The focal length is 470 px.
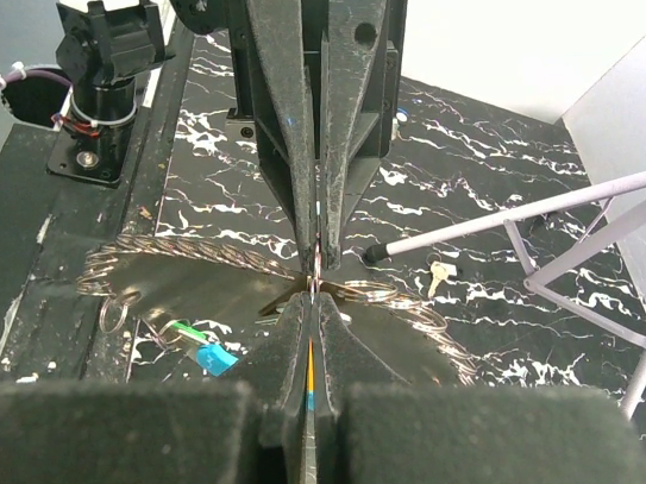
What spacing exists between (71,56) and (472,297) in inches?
20.01

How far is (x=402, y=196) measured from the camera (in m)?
0.634

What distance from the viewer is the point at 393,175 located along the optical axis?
2.127 ft

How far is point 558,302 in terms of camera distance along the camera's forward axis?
21.15 inches

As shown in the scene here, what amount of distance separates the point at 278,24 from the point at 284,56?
0.036 ft

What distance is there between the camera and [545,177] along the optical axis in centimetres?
78.7

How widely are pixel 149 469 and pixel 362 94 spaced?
14.8 cm

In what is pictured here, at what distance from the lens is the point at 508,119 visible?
0.841 meters

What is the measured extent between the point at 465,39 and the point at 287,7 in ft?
2.397

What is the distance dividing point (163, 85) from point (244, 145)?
130 mm

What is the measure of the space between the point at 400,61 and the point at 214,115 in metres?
0.429

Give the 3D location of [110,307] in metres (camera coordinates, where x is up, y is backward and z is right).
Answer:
(-0.060, -0.422, -0.195)

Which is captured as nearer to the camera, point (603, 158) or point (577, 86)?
point (603, 158)

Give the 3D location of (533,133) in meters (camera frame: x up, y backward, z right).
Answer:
(0.197, -0.849, 0.383)

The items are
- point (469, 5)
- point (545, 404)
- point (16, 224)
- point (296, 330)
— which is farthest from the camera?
point (469, 5)

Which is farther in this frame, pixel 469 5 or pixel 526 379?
pixel 469 5

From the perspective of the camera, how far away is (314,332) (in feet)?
0.355

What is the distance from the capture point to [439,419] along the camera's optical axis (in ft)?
0.106

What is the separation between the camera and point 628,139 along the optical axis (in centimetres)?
78.9

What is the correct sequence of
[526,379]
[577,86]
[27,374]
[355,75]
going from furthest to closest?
[577,86]
[526,379]
[27,374]
[355,75]

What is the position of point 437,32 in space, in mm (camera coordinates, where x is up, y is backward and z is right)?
(350, -777, 191)

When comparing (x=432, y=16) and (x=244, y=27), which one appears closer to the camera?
(x=244, y=27)

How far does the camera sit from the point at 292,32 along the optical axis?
0.158 meters
